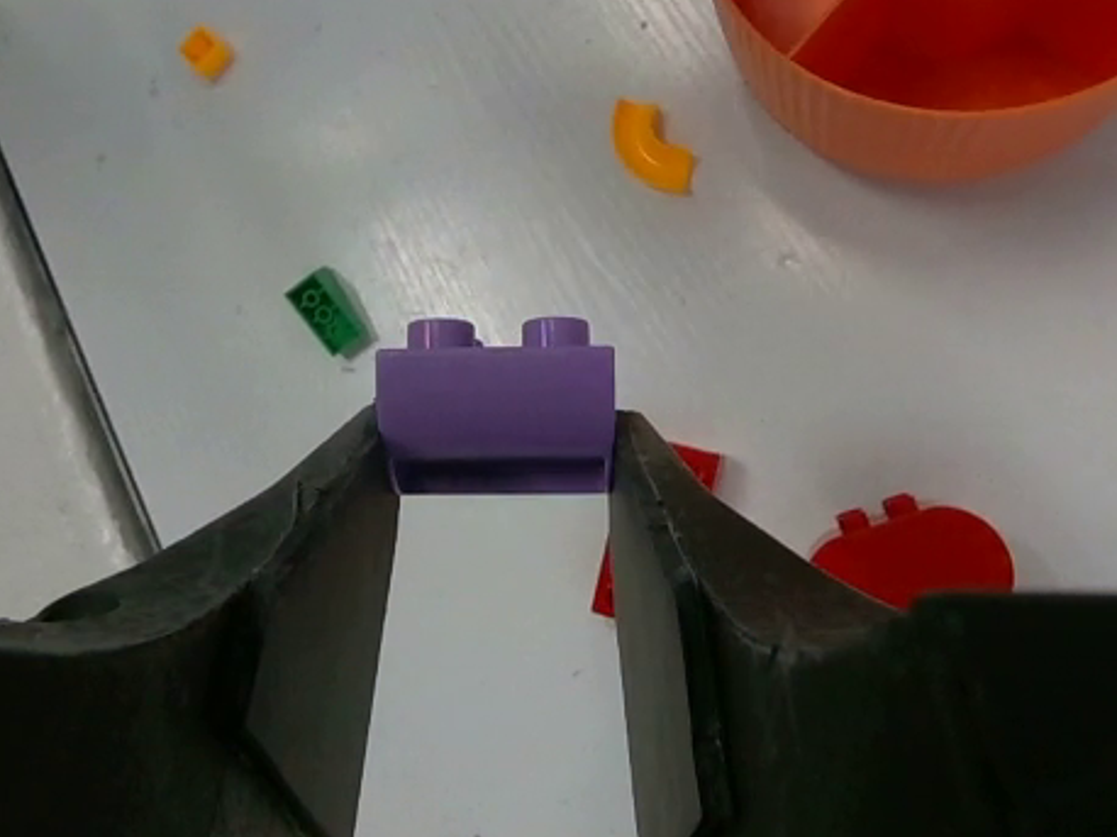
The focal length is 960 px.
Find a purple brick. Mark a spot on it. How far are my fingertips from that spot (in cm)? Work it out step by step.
Where the fingertips would meet: pixel (502, 429), depth ≈ 14.9 cm
Purple brick: pixel (496, 411), depth ≈ 12.6 cm
Forward = object depth − fingertip depth = 12.6 − 14.9 = -2.3 cm
Right of the fingertips ≈ 0.0 cm
Down from the fingertips ≈ -0.5 cm
Distance = √(forward² + right² + down²) = √((-2.3)² + 0.0² + (-0.5)²) = 2.4 cm
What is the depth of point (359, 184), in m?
0.398
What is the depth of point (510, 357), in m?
0.124
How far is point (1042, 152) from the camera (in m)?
0.285
